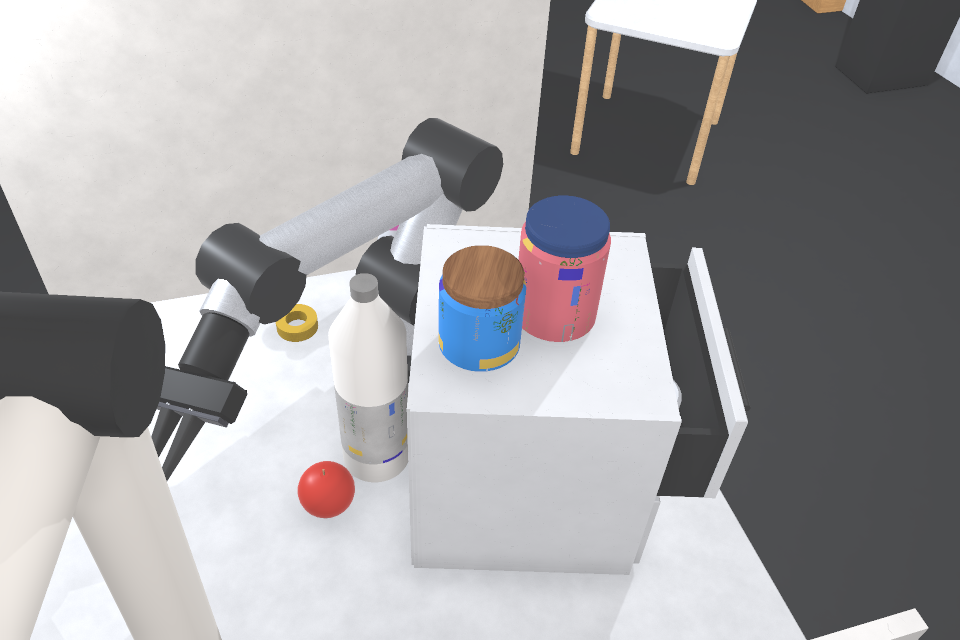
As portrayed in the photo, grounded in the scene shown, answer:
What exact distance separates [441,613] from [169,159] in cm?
88.4

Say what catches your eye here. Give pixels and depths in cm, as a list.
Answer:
- jar [563,266]: 79.0 cm

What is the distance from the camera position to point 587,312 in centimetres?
84.6

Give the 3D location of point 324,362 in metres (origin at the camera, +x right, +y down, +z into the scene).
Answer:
(-0.227, 0.062, 1.234)

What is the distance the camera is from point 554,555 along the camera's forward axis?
0.985 m

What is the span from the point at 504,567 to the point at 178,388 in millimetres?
435

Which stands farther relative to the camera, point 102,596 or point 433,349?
point 102,596

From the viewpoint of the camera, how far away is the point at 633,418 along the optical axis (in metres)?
0.804

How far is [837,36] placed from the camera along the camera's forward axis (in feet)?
11.090

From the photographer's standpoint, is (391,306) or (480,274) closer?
(480,274)

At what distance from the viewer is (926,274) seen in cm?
237.1

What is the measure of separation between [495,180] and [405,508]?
1.443ft

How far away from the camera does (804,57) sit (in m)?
3.244

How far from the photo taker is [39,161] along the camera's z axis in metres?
1.346

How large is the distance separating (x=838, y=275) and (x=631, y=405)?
5.804ft

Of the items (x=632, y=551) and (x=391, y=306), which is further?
(x=391, y=306)

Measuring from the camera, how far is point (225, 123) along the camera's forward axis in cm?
139.3

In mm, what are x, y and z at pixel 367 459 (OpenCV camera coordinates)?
(-141, 175, 1057)
